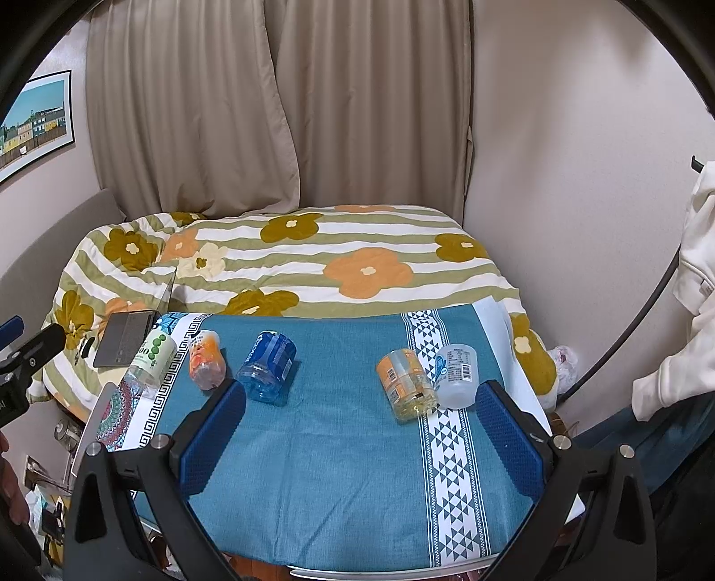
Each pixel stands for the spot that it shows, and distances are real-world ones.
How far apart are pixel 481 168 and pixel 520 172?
1.050 feet

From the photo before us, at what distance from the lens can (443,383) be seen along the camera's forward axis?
325mm

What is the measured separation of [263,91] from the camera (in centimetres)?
88.4

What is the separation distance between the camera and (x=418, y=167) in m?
1.331

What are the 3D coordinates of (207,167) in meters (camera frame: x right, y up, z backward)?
(-0.810, 0.739, -1.180)

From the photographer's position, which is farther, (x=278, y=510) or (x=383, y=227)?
(x=383, y=227)

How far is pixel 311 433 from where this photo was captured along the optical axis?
32.3cm

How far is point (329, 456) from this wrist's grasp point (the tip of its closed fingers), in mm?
230

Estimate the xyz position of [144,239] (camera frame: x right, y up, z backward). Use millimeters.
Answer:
(-1094, 332, -1061)

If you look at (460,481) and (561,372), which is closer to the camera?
(460,481)

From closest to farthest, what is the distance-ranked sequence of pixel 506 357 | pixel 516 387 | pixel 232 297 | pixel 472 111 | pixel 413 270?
pixel 516 387 < pixel 506 357 < pixel 232 297 < pixel 413 270 < pixel 472 111

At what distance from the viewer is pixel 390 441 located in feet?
1.030

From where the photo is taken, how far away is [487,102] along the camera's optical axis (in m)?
0.902

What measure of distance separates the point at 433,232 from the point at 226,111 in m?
1.163

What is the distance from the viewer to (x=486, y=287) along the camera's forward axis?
758mm

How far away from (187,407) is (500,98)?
1.426 metres

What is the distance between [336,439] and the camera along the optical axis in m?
0.318

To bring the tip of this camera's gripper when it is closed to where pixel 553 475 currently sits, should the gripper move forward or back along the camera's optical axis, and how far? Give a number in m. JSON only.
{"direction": "back", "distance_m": 0.078}

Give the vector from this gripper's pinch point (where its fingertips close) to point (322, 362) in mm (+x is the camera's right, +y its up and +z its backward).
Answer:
(-56, -52, -283)

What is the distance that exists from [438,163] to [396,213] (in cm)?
42.3

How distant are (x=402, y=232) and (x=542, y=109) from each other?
2.528 ft

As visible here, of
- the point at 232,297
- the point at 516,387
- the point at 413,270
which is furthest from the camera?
the point at 413,270

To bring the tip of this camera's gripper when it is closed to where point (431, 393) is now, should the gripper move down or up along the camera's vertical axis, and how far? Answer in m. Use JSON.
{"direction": "down", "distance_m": 0.070}

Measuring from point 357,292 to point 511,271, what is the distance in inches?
26.35

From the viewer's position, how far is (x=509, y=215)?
963mm

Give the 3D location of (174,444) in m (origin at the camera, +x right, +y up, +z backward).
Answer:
(-0.058, -0.044, -0.063)
